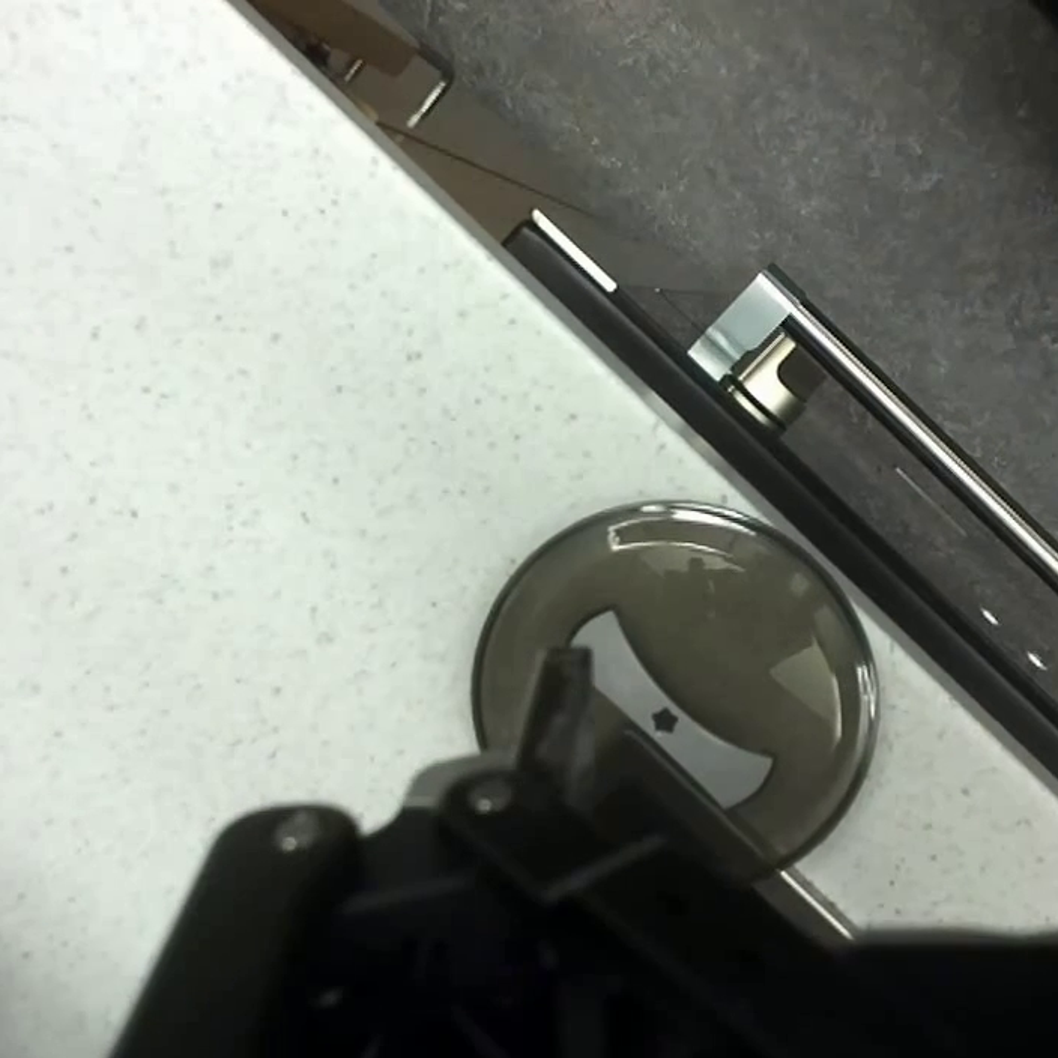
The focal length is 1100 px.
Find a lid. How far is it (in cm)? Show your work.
Pixel: (717, 625)
Edge pixels: (509, 579), (868, 755)
Apparent span = √((868 - 509)² + (755 - 579)²) = 400 px
Physical span ≈ 10.9 cm
Distance = focal length · physical span / apparent span = 1100 · 10.9 / 400 = 30.0 cm
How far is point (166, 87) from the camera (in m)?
0.291
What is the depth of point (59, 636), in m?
0.332
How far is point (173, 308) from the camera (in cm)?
30.5
